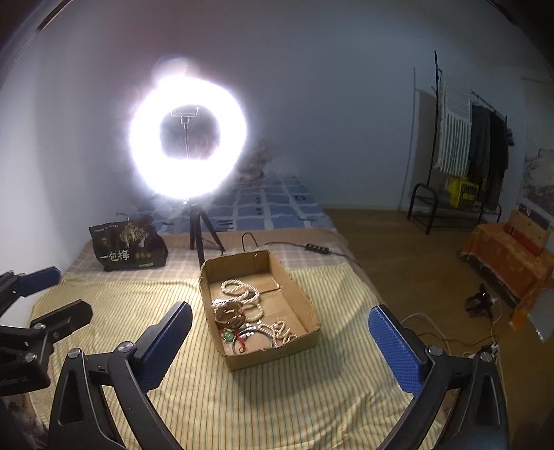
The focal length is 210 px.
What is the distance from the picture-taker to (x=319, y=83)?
1.388 meters

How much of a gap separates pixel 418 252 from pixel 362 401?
1.372m

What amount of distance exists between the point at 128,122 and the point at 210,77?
2.848 feet

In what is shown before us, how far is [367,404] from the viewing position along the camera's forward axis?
0.765ft

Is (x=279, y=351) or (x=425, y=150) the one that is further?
(x=425, y=150)

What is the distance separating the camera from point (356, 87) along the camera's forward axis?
1.402 meters

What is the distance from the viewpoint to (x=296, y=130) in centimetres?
158.7

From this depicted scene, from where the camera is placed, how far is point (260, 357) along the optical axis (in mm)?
289

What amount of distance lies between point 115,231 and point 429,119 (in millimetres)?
2603

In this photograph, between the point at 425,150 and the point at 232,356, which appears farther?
the point at 425,150

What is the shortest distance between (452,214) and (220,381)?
2.757m

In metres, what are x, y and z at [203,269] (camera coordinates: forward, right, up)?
(0.450, -0.167, -0.066)

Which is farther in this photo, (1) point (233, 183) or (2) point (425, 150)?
(2) point (425, 150)

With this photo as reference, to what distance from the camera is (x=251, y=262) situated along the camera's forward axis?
0.517 m

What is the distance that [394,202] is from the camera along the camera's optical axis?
1988 mm

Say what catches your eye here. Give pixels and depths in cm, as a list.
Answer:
- cardboard box [301, 301]: 38.9 cm
- jewelry [248, 317]: 40.5 cm
- striped blanket [277, 398]: 25.7 cm

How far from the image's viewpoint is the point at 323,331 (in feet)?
1.231

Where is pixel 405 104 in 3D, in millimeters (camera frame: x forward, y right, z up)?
(1474, 1225, 1310)
